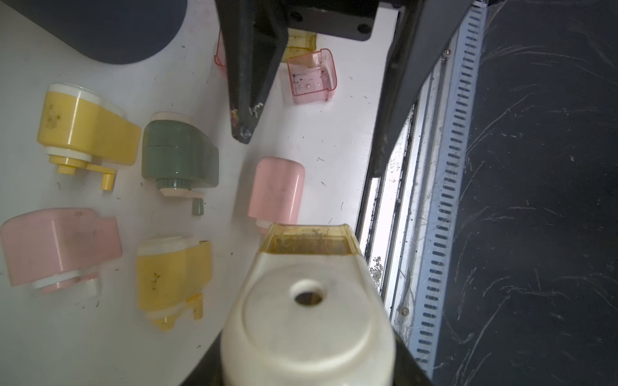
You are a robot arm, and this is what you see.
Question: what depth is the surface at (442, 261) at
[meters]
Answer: Its depth is about 0.295 m.

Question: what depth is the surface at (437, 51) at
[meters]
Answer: Its depth is about 0.078 m.

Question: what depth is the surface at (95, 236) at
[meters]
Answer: Its depth is about 0.247 m.

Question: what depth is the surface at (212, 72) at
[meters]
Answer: Its depth is about 0.307 m.

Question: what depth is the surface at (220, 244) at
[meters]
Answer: Its depth is about 0.288 m.

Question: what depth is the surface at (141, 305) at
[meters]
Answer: Its depth is about 0.205 m.

